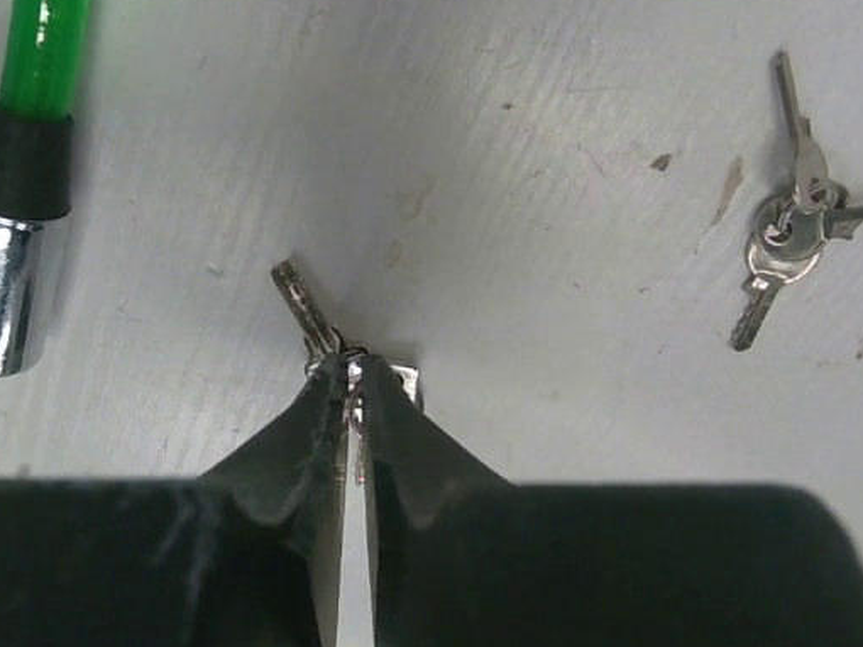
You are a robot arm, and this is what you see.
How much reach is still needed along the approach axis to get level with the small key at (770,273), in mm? 15 millimetres
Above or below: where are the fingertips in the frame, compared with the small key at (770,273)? Below
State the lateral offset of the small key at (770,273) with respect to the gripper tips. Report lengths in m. Right by 0.093 metres
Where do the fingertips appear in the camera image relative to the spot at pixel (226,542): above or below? Above
